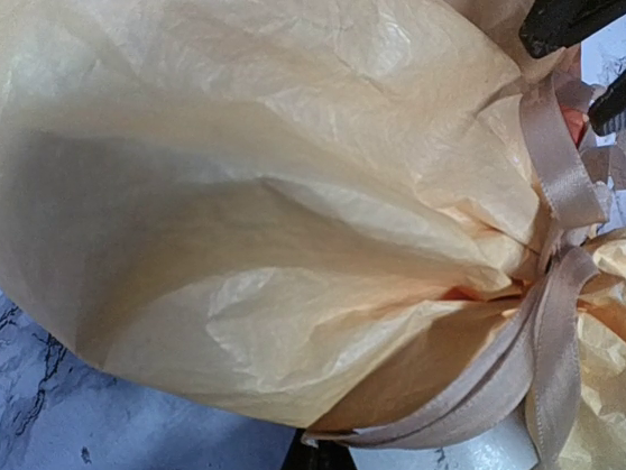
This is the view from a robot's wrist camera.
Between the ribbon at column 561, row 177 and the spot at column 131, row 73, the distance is 81 mm.
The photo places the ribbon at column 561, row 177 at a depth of 67 mm.
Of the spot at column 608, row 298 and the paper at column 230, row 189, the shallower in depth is the paper at column 230, row 189.
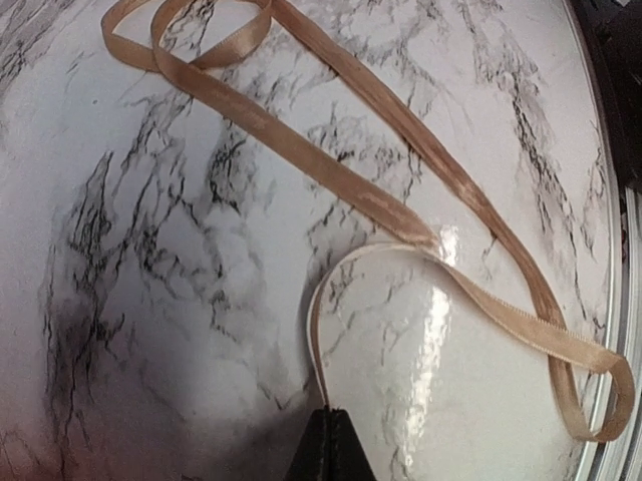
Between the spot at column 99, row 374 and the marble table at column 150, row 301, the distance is 34 mm.
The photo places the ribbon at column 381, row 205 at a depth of 111 mm.
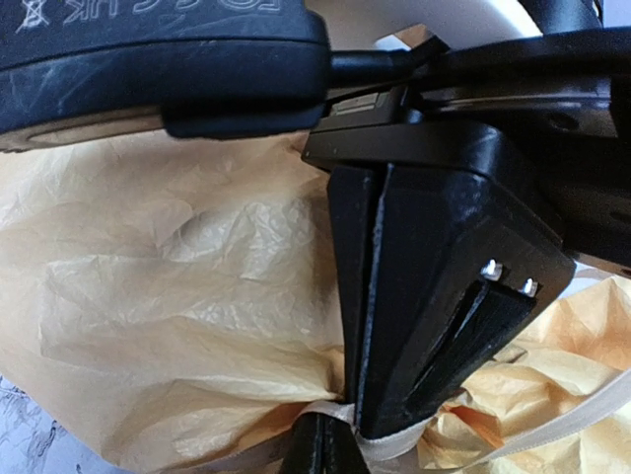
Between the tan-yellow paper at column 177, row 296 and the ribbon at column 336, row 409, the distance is 55 mm.
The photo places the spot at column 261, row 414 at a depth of 87 mm.
